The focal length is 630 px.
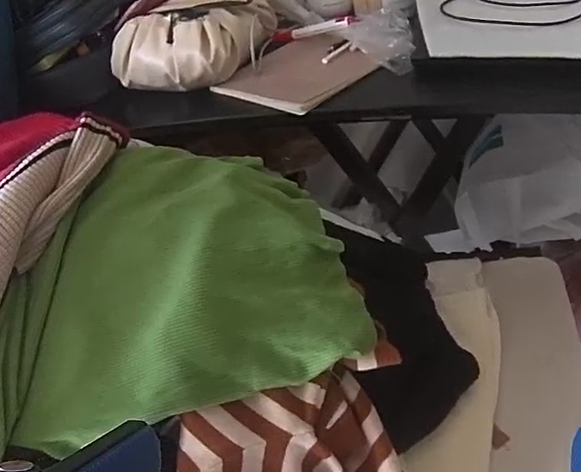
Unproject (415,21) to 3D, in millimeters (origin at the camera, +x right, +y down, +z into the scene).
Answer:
(166, -297, 834)

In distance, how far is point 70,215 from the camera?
1.713 ft

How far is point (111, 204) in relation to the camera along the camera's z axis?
0.534m

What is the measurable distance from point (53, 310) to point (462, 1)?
70.9 centimetres

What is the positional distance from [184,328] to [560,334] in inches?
17.83

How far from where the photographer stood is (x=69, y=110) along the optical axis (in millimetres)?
904

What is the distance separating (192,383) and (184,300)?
6.4 centimetres

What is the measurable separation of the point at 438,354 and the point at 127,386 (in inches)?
12.25

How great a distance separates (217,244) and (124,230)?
0.082 meters

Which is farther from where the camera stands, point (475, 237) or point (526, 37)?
point (475, 237)

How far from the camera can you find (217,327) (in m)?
0.475

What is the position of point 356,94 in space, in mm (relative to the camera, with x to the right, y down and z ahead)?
(79, -176, 776)

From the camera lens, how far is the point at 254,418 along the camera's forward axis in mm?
474

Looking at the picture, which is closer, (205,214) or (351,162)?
(205,214)

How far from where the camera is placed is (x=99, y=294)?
489 millimetres

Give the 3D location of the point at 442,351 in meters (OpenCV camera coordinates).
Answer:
(0.150, 0.115, 0.615)

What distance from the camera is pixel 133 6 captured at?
0.876 m

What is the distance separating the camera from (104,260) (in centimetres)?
50.5

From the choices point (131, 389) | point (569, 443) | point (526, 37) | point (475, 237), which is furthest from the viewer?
point (475, 237)

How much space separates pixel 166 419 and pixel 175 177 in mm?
216

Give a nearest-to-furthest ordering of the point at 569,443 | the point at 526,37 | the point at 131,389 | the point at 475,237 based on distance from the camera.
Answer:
the point at 131,389, the point at 569,443, the point at 526,37, the point at 475,237

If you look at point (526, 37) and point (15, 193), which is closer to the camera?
point (15, 193)

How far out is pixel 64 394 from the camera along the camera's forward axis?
44.8cm
